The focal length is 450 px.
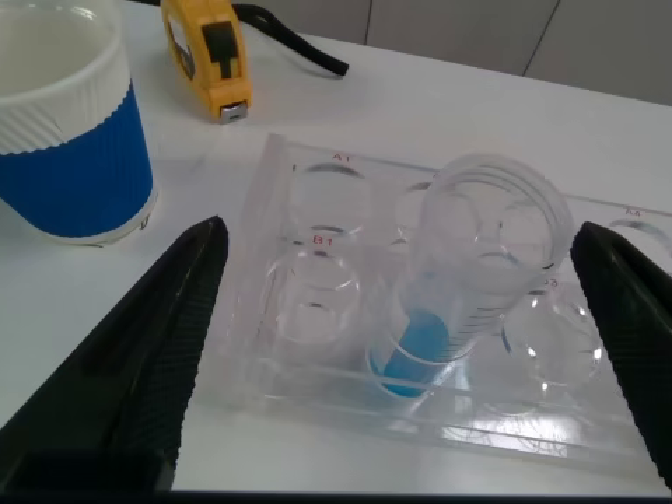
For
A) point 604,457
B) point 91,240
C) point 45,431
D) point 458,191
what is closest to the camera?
point 45,431

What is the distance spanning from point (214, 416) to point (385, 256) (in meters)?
0.095

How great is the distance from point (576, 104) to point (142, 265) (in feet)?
0.929

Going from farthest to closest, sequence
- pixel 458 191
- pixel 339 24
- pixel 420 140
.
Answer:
1. pixel 339 24
2. pixel 420 140
3. pixel 458 191

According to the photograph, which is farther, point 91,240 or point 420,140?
point 420,140

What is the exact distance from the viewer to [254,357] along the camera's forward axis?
0.629 feet

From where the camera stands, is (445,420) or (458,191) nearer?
(458,191)

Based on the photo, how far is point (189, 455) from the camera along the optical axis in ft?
0.563

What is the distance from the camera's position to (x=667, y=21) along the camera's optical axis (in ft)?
2.523

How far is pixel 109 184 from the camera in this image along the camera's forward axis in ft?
0.614

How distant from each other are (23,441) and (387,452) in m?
0.139

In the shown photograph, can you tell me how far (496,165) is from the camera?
102mm

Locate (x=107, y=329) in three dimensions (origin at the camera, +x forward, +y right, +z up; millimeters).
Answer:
(80, -39, -13)

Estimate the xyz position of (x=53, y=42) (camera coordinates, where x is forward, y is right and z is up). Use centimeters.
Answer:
(16.4, -10.0, 7.4)

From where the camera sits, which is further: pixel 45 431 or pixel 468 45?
pixel 468 45

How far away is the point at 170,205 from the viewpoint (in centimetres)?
23.1

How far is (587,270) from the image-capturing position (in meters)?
0.107

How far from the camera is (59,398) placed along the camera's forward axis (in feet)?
0.229

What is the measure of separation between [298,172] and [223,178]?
3.79 inches

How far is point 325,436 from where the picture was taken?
17.8 cm

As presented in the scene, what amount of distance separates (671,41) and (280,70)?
2.766 feet

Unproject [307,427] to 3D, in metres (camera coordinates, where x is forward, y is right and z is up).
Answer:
(0.179, -0.011, -0.069)

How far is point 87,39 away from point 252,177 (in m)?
0.099
